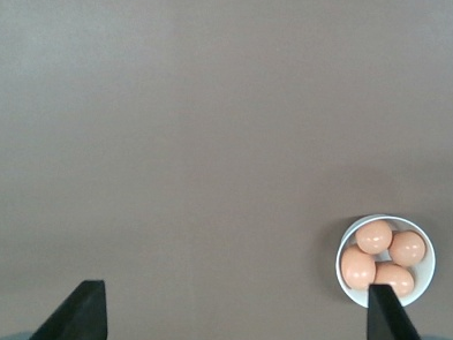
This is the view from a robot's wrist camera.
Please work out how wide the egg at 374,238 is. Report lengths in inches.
1.7

